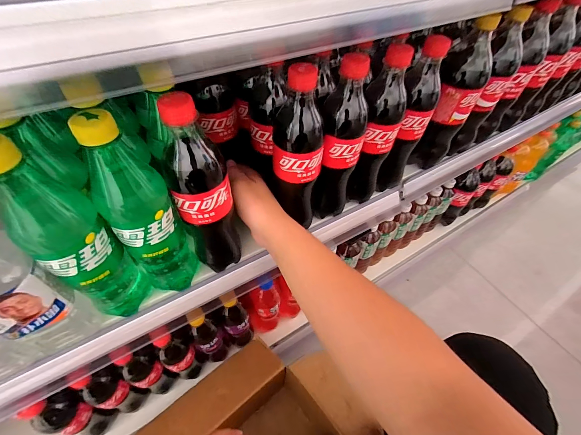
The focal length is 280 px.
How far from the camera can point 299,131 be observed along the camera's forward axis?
0.32 metres

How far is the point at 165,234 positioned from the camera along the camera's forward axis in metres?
0.29

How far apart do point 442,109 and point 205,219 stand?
0.40m

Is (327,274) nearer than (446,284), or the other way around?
(327,274)

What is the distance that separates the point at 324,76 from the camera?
0.35m

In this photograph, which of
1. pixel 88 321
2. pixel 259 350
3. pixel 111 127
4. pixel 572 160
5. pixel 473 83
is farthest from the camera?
pixel 572 160

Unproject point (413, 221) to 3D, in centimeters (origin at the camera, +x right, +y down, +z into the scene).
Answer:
(34.0, 1.2, 78.5)

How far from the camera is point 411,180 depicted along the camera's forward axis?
54.7 cm

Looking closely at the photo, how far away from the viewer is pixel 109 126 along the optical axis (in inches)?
8.39

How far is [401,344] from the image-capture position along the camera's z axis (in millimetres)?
274

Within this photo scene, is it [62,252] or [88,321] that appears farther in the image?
[88,321]

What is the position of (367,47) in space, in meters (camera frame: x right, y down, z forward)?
(0.099, -0.218, 0.363)

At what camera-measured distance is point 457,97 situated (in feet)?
1.40

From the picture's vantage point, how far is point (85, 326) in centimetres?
32.4

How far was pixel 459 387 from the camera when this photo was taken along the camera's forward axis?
24.3 centimetres

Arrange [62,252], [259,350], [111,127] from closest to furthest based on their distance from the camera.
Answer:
[111,127], [62,252], [259,350]

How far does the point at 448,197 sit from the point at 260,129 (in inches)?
27.02

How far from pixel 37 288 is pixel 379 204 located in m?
0.49

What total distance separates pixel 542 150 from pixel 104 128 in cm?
118.9

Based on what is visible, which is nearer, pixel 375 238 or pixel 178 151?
pixel 178 151

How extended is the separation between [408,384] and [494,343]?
0.24 meters

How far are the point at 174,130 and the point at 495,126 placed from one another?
2.056 ft

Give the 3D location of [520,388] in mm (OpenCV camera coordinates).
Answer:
(314, 234, 387)
